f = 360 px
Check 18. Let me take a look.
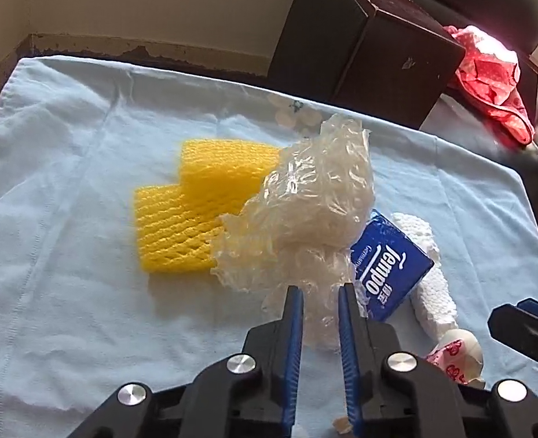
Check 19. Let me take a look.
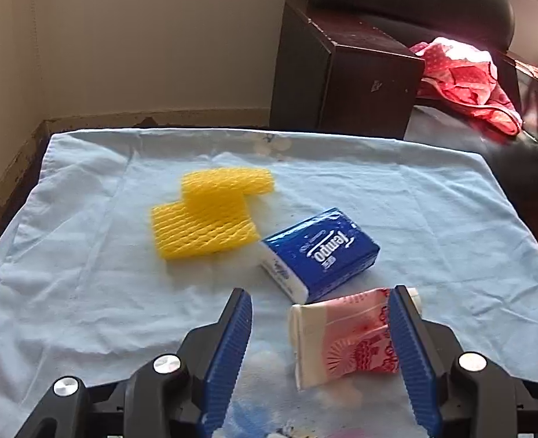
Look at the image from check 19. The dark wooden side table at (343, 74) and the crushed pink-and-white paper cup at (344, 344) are 50.9 centimetres apart.
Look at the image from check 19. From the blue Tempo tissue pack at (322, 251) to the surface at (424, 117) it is 68.5 centimetres.
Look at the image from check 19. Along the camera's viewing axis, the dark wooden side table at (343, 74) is 57.5 centimetres out.
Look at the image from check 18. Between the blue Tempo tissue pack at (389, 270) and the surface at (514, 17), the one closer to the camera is the blue Tempo tissue pack at (389, 270).
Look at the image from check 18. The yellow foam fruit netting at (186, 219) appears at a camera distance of 19.0 centimetres.
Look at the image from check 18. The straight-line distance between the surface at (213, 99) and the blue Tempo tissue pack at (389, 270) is 18.9 centimetres.
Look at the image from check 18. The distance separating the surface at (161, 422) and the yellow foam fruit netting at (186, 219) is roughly 13.2 centimetres.
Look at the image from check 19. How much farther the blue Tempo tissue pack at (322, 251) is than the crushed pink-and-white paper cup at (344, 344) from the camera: 5.6 centimetres.
